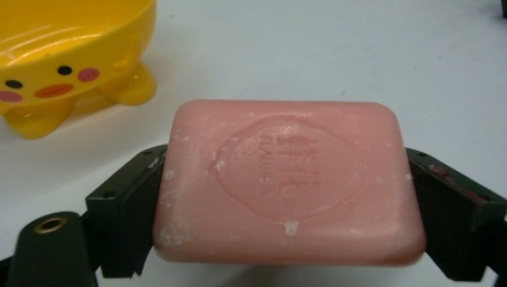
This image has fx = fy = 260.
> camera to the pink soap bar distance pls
approx. 7.3 centimetres
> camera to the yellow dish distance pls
approx. 11.5 centimetres
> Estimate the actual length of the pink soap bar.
approx. 7.3 centimetres
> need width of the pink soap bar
approx. 4.8 centimetres
